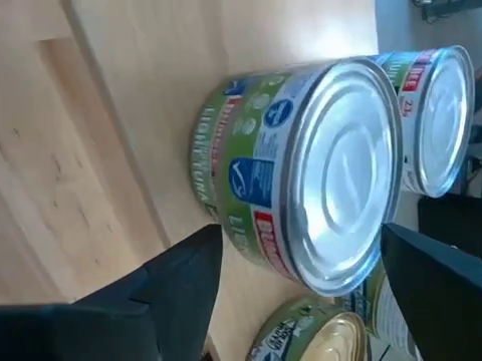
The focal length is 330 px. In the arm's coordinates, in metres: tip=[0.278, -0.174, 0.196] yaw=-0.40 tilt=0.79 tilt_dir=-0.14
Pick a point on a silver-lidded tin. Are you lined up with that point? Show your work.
Silver-lidded tin: pixel (307, 176)
Going straight down, the gripper lands at: (304, 235)
Offset right in the image: about 0.003 m
Offset up in the image: about 0.020 m
Image right, in the arm's axes = (cos(yaw), sin(yaw)) = (cos(-0.40), sin(-0.40)) = (0.921, -0.389)
Image up, in the arm's axes = (-sin(yaw), cos(yaw)) = (0.389, 0.921)
Move = offset right * image right + offset up * image up = 0.003 * (0.921, -0.389) + 0.020 * (0.389, 0.921) = (0.011, 0.017) m
Target = tip + move = (0.278, -0.174) + (0.011, 0.017) = (0.289, -0.157) m
Length of the move = sqrt(0.011^2 + 0.017^2) = 0.02025 m
Lined up (within 0.02 m)? 0.02025 >= 0.02, so no
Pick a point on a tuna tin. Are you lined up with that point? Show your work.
Tuna tin: pixel (431, 74)
Going straight down, the gripper lands at: (304, 235)
Offset right in the image: about 0.099 m
Offset up in the image: about 0.063 m
Image right, in the arm's axes = (cos(yaw), sin(yaw)) = (cos(-0.40), sin(-0.40)) = (0.921, -0.389)
Image up, in the arm's axes = (-sin(yaw), cos(yaw)) = (0.389, 0.921)
Move = offset right * image right + offset up * image up = 0.099 * (0.921, -0.389) + 0.063 * (0.389, 0.921) = (0.116, 0.020) m
Target = tip + move = (0.278, -0.174) + (0.116, 0.020) = (0.394, -0.154) m
Length of the move = sqrt(0.116^2 + 0.020^2) = 0.118 m
Lined up (within 0.02 m)? 0.118 >= 0.02, so no
